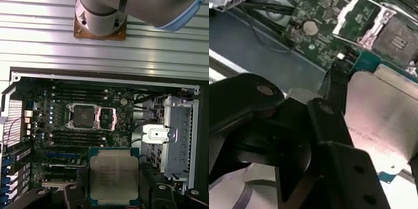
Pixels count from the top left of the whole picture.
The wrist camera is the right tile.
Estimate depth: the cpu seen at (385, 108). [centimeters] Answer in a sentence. From where the picture was taken, the cpu seen at (385, 108) is about 14 cm away.
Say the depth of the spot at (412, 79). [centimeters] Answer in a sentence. The estimated depth of the spot at (412, 79) from the camera is 14 cm.
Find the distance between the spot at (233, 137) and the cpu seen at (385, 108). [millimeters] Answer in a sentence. The direct distance between the spot at (233, 137) and the cpu seen at (385, 108) works out to 65 mm.
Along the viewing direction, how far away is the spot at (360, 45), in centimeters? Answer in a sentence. The spot at (360, 45) sits 49 cm from the camera.
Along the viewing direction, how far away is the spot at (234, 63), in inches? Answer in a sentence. The estimated depth of the spot at (234, 63) from the camera is 15 in.
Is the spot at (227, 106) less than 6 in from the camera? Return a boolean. true
